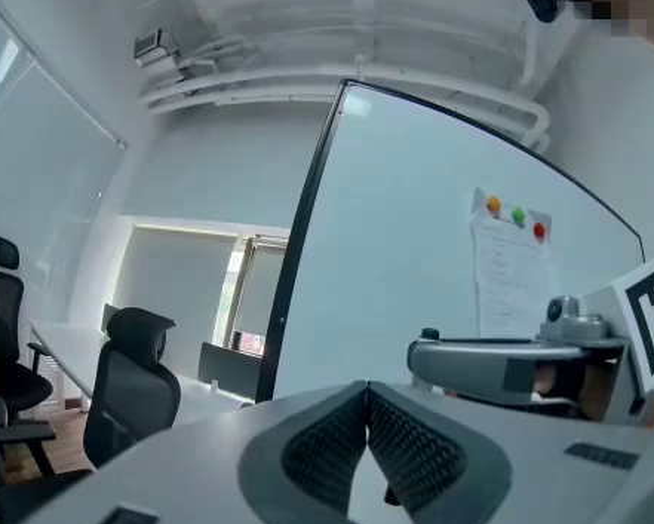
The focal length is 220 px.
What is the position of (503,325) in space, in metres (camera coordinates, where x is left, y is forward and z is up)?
(-0.251, 0.254, -0.092)

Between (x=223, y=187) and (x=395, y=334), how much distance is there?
5.495 ft

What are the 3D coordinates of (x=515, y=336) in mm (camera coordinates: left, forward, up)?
(-274, 249, -110)

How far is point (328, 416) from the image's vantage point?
7.7 cm

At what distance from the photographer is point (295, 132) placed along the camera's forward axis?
5.282 ft

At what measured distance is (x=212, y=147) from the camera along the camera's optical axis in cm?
170.0

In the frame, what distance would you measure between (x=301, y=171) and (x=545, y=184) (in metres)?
1.40

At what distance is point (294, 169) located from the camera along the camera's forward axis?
1509 millimetres

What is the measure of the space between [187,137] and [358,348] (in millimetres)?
2398

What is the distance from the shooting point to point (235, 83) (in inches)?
60.90

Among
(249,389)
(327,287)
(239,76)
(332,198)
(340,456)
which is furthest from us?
(239,76)

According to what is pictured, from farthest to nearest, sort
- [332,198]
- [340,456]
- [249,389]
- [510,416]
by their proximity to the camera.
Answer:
[249,389]
[332,198]
[340,456]
[510,416]

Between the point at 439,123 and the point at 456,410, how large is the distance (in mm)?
466

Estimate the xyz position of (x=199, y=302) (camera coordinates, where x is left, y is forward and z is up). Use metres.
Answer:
(0.923, 1.528, -0.278)

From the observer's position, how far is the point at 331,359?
25.1cm

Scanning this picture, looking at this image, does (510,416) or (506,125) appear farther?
(506,125)

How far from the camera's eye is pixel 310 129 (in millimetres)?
1601

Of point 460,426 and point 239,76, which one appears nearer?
point 460,426

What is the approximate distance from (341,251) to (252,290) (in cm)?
135.4

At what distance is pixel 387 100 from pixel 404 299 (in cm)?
37.1

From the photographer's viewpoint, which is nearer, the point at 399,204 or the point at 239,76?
the point at 399,204

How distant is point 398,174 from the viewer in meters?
0.32

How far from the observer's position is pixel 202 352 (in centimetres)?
120.6
